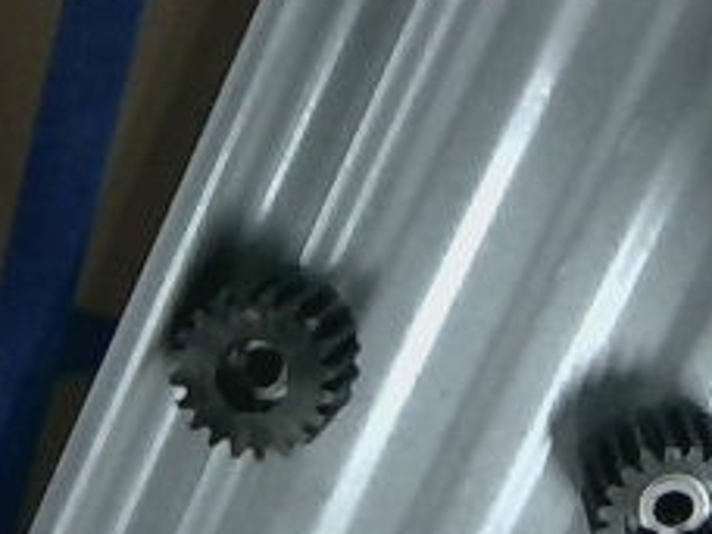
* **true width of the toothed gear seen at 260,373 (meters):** 0.022
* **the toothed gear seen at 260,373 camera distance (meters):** 0.177
